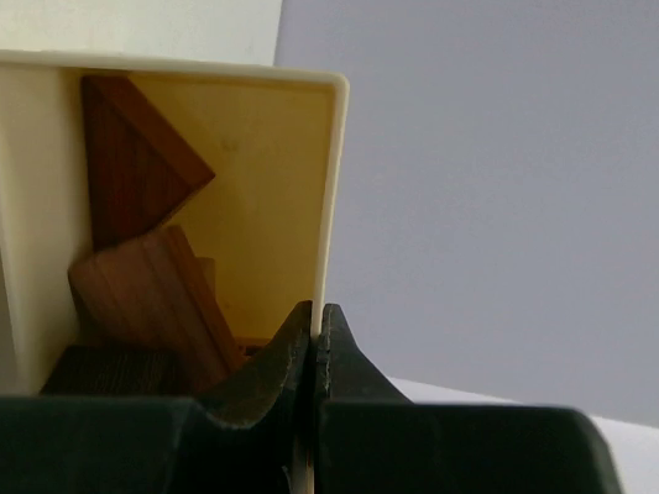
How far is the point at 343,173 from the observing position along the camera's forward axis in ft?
2.01

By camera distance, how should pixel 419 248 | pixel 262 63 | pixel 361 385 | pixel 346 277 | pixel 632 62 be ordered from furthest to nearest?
pixel 346 277 → pixel 419 248 → pixel 632 62 → pixel 262 63 → pixel 361 385

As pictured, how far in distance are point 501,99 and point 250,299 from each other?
46.2 cm

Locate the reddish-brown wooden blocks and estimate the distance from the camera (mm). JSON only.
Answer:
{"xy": [140, 292], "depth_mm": 130}

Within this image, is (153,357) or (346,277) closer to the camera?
(153,357)

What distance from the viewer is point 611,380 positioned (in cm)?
81.6

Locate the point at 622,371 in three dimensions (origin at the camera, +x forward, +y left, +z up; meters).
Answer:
(0.798, -0.490, -0.208)

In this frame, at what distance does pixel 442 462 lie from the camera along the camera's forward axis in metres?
0.03

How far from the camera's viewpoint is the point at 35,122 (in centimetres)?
11.1

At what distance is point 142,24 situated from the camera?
17.2 centimetres

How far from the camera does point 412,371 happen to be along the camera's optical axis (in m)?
0.85

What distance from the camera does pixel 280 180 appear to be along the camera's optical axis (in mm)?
163

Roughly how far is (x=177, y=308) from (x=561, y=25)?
51.2 cm

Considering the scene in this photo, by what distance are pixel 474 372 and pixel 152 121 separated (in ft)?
2.64

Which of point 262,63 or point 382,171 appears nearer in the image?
point 262,63

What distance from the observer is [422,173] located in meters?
0.60

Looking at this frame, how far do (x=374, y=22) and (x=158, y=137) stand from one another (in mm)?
427

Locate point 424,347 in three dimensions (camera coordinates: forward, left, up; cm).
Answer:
(80.8, -15.9, -16.8)
